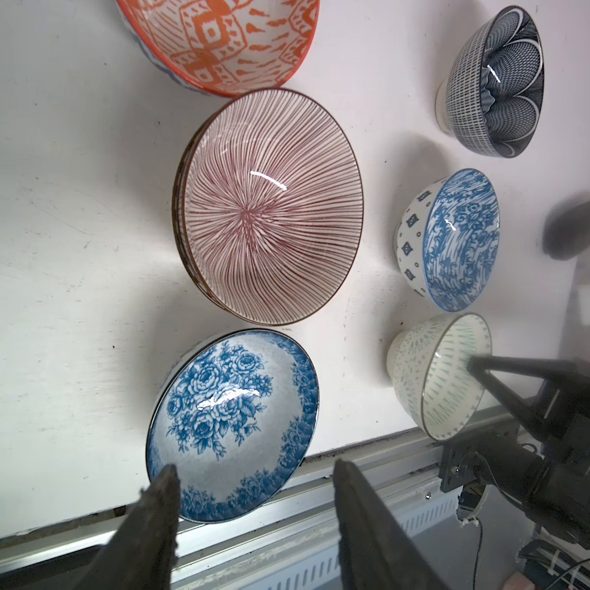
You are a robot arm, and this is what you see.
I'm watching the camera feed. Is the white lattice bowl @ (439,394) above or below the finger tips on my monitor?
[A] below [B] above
B
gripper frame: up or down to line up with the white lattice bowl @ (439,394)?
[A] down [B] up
A
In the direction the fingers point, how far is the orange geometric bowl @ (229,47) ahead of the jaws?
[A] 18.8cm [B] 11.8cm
A
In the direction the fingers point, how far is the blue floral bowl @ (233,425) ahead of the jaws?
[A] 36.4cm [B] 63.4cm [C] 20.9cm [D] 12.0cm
D
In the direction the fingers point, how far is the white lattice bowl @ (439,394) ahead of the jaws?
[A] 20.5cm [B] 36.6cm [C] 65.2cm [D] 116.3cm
A
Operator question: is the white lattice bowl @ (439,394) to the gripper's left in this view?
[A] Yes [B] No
B
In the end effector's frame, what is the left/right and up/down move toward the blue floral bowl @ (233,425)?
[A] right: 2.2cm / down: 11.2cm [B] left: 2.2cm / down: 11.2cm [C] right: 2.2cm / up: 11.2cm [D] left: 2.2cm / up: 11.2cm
B
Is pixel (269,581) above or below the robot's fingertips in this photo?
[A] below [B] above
A
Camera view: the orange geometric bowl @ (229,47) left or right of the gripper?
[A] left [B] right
A
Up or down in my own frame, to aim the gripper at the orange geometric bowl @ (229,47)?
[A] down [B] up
B
